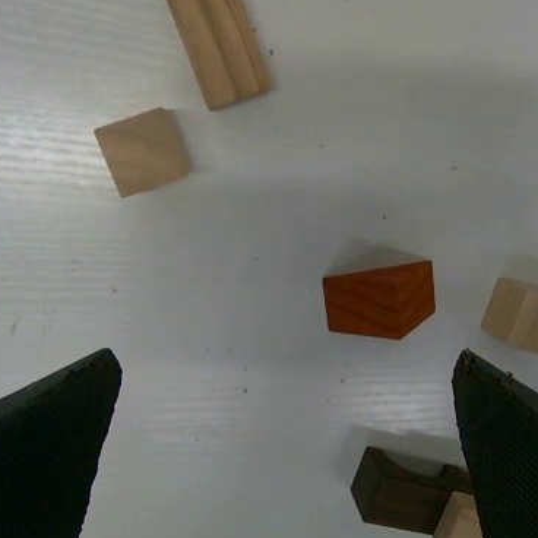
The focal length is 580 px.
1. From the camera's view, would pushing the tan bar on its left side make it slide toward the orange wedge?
Yes
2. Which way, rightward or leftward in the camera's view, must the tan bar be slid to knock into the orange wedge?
Rightward
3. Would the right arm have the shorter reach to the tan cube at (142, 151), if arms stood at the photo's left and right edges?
No
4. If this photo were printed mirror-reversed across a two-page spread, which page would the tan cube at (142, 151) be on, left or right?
Right
